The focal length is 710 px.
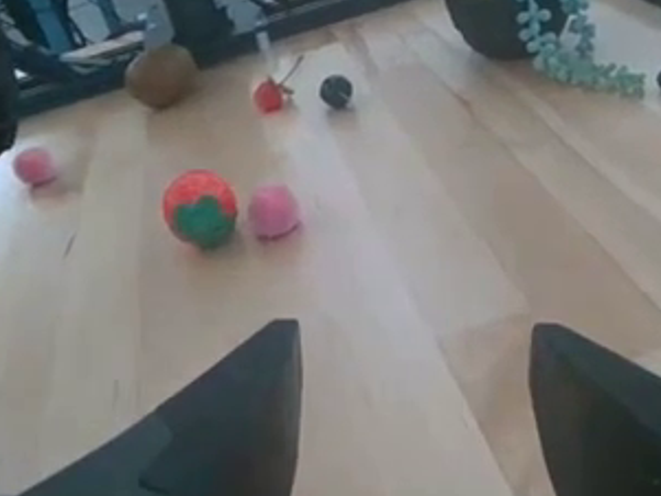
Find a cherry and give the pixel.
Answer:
(271,95)

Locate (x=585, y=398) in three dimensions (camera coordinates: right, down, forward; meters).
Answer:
(0.031, 0.018, 0.087)

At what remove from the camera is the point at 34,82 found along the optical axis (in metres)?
0.69

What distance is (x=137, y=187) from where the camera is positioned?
0.51 m

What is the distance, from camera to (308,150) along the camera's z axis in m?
0.49

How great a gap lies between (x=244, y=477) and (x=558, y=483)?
0.05 meters

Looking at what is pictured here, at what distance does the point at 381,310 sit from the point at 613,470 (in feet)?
0.85

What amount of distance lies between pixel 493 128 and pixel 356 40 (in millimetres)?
236

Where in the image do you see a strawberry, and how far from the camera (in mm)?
[200,203], 404 mm

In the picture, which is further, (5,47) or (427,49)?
(427,49)

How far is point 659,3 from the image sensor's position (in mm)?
547

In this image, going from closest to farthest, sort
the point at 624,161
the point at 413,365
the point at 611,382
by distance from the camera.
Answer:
1. the point at 611,382
2. the point at 413,365
3. the point at 624,161

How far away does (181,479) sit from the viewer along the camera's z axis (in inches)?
2.46

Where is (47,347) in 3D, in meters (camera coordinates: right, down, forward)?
(-0.149, 0.053, 0.381)

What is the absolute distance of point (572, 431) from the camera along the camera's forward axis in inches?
3.57

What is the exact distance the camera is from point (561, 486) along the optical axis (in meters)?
0.10

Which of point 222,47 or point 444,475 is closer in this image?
point 444,475

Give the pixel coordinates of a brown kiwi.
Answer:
[161,73]

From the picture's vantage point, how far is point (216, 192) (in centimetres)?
40.8
